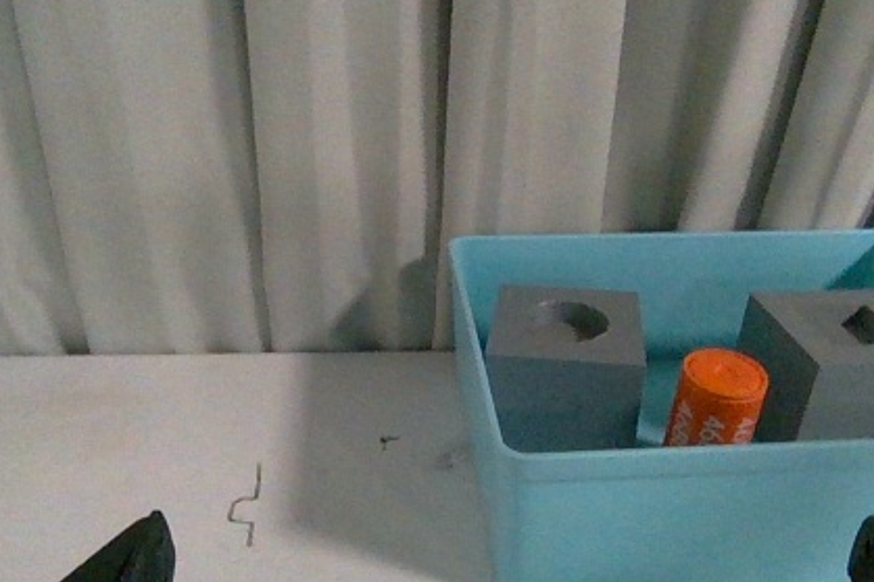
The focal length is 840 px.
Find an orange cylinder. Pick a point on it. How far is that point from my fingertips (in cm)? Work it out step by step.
Where the fingertips would meet: at (491, 525), depth ≈ 10.2 cm
Orange cylinder: at (722, 384), depth ≈ 43.1 cm
Ahead = object depth - fingertip depth = 43.1 - 10.2 = 32.9 cm
Right of the fingertips ≈ 14.9 cm
Down from the fingertips ≈ -0.4 cm
Total distance = √(ahead² + right² + down²) = √(32.9² + 14.9² + (-0.4)²) = 36.1 cm
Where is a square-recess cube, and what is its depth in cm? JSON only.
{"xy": [858, 368], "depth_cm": 46.8}
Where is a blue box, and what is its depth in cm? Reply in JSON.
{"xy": [601, 524], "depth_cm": 39.1}
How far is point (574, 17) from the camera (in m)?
0.495
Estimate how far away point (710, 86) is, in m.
0.536
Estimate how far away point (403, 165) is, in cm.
55.0
